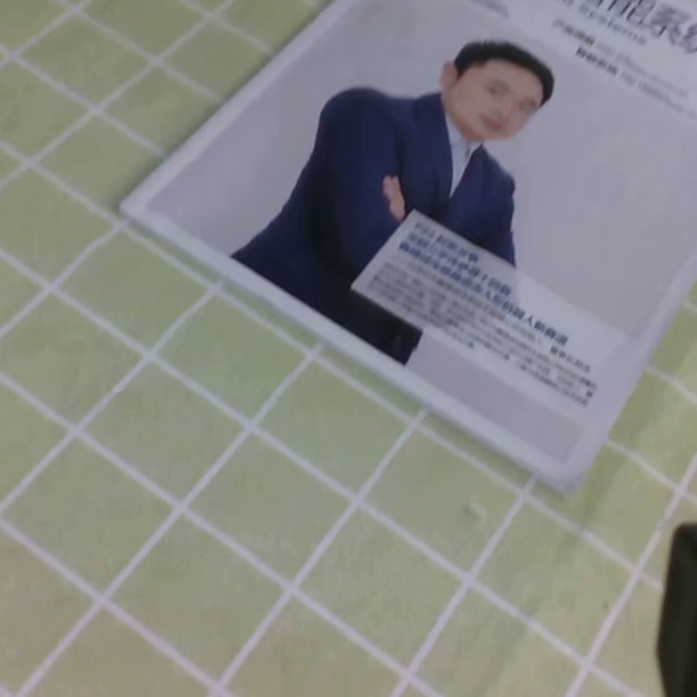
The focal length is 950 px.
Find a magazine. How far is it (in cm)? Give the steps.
Pixel: (489, 171)
Endpoints: (300, 33), (694, 278)
Size in the image = √((694 − 300)² + (278 − 33)²) = 464 px
Actual size ≈ 21.4 cm
Depth = focal length × actual size ÷ size in the image = 950 × 21.4 ÷ 464 = 43.8 cm
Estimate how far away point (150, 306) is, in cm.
37.3
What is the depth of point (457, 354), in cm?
38.1
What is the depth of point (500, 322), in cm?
39.2
